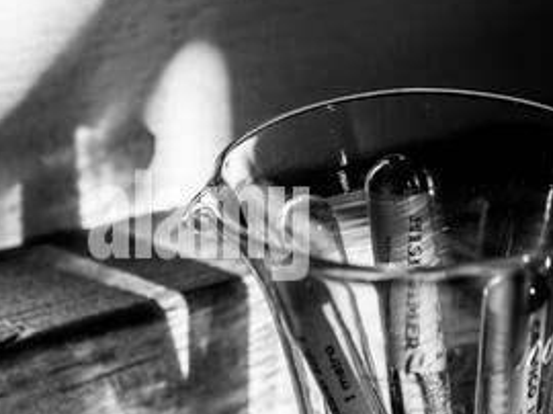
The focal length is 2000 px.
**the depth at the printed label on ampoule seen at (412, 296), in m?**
Around 0.370 meters

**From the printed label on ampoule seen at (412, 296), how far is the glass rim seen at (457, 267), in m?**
Around 0.014 meters

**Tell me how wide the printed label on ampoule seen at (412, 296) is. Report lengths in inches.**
Around 0.3 inches

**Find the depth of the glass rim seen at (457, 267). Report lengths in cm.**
Around 35.8 centimeters

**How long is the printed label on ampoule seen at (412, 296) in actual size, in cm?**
Around 3.4 centimeters

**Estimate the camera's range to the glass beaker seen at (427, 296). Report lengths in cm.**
Around 36.9 centimeters

